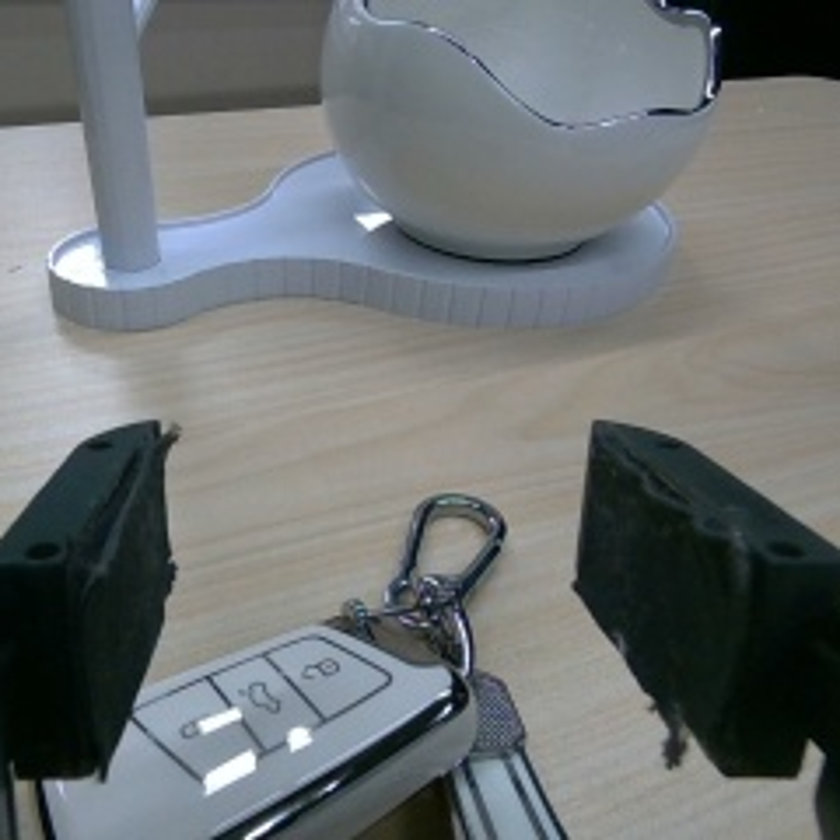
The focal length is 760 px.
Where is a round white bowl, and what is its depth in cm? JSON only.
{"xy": [519, 110], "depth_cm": 21.6}
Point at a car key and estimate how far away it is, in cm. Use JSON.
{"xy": [285, 740], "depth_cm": 10.9}
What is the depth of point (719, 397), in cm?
23.1
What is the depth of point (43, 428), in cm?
20.7
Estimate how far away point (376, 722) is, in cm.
11.3
